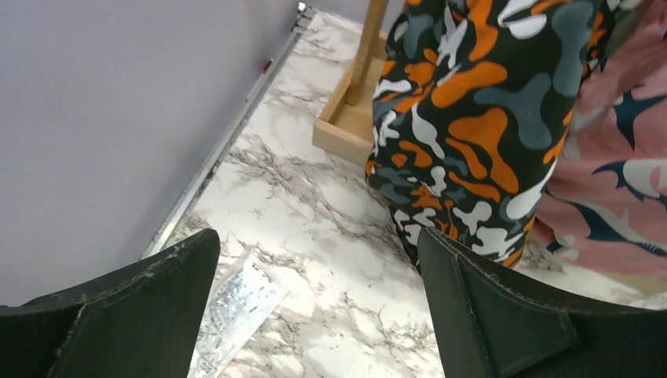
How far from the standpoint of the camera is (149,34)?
1.105 ft

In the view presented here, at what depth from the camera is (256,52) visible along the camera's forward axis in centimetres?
57.0

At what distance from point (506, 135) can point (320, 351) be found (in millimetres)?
346

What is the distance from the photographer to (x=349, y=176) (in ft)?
1.76

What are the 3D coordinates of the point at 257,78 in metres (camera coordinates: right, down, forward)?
(-0.140, -0.201, 0.600)

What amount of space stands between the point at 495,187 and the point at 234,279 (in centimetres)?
34.4

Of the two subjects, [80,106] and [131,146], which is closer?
[80,106]

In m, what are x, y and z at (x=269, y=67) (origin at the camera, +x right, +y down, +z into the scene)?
(-0.124, -0.229, 0.621)

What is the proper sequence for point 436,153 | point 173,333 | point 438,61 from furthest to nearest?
1. point 436,153
2. point 438,61
3. point 173,333

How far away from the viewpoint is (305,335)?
43.9 cm

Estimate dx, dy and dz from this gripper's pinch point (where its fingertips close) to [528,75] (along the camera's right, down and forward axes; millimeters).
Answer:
(117, -86, 45)

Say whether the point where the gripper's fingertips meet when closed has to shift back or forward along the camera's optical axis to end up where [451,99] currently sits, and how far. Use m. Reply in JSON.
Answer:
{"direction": "forward", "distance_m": 0.082}

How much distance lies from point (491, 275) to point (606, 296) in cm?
56.9

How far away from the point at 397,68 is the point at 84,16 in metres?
0.27

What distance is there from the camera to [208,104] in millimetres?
489

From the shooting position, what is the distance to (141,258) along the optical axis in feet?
1.55

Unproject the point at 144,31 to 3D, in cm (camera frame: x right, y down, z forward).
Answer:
(-18.8, -15.7, 32.8)

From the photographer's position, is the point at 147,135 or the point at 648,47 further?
the point at 147,135

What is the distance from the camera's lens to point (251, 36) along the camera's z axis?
21.05 inches

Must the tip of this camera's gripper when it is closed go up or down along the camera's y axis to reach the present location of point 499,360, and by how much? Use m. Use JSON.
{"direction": "down", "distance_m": 0.020}

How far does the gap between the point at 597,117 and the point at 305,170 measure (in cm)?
36.5

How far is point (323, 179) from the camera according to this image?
20.78 inches

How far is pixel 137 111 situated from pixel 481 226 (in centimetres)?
36.4

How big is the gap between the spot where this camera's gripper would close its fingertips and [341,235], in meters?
0.35

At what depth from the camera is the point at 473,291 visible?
0.09m

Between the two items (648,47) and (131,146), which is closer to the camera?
(648,47)

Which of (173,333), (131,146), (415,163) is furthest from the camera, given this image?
(131,146)
